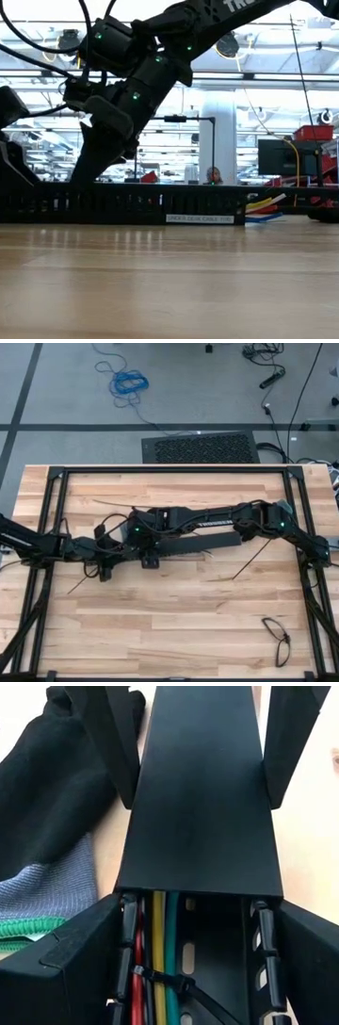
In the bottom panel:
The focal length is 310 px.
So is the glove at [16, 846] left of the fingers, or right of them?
Pretty sure it's left.
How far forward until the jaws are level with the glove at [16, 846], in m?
Something like 0.050 metres.
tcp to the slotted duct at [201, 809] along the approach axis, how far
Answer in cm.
Still 1.2 centimetres.
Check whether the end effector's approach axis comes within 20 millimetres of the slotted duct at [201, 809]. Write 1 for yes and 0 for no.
0
